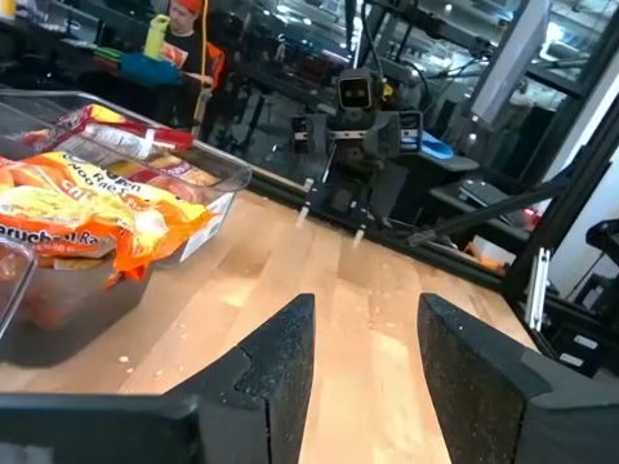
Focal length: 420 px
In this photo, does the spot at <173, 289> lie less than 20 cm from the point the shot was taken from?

No.

